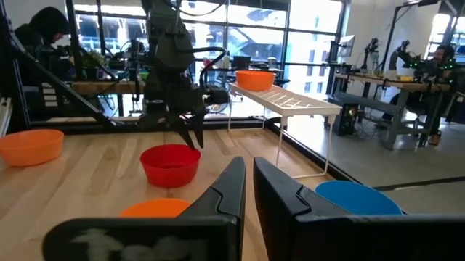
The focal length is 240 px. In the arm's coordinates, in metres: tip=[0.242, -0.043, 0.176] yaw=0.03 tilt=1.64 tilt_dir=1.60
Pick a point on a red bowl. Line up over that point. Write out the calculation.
Red bowl: at (170, 160)
Where the gripper would land: below the image
Gap right in the image ~ -0.137 m
Gap up in the image ~ 0.369 m
Image right, in the arm's axes = (cos(yaw), sin(yaw)) = (cos(0.03), sin(0.03)) = (1.000, 0.030)
Image up, in the arm's axes = (-sin(yaw), cos(yaw)) = (-0.030, 1.000)
Move = gap right * image right + gap up * image up = -0.137 * (1.000, 0.030) + 0.369 * (-0.030, 1.000) = (-0.148, 0.365) m
Target = tip + move = (0.242, -0.043) + (-0.148, 0.365) = (0.094, 0.322) m
Distance to move = sqrt((-0.148)**2 + 0.365**2) = 0.394 m
Lined up before moving (within 0.02 m)? 0.394 >= 0.02, so no
